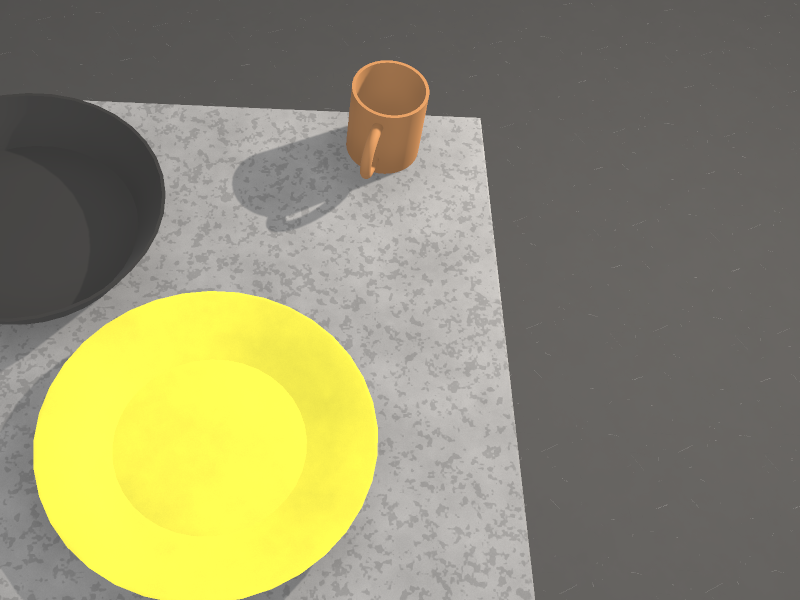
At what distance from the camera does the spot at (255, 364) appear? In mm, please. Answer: Approximately 843 millimeters.
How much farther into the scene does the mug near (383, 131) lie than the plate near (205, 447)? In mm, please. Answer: Approximately 121 millimeters.
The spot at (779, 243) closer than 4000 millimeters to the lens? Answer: Yep.
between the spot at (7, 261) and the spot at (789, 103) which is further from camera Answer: The spot at (789, 103).
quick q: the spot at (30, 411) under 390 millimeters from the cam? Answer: Nope.
